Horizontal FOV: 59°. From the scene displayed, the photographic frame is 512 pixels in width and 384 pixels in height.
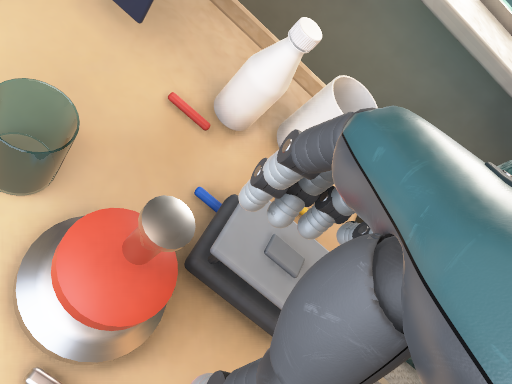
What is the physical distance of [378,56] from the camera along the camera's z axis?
1.20 meters

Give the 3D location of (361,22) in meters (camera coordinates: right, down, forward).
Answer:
(0.272, -0.437, 1.161)

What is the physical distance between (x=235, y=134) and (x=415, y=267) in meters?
0.48

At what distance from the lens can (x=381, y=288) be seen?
95mm

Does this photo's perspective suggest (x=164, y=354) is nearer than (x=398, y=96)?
Yes

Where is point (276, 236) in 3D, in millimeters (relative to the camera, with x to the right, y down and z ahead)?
(20, 43, 434)

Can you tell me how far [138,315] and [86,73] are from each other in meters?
0.28

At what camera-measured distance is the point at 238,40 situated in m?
0.64

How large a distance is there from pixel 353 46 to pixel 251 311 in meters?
0.97

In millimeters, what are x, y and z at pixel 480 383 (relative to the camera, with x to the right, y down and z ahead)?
(34, 29, 69)

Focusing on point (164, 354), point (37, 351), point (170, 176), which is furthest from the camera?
point (170, 176)

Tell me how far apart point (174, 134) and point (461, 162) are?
0.43 meters

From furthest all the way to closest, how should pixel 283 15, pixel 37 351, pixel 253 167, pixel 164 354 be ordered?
1. pixel 283 15
2. pixel 253 167
3. pixel 164 354
4. pixel 37 351

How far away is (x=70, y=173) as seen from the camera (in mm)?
422

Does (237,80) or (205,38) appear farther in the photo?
(205,38)

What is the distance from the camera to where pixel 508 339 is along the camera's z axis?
6.8cm

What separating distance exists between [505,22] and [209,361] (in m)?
1.08

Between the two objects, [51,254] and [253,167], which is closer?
[51,254]

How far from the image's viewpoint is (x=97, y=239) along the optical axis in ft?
1.06

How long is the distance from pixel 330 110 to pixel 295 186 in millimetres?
326

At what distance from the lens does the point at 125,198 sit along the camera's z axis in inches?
17.41

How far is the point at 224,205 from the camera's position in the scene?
18.34 inches

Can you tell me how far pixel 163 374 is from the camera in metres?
0.39
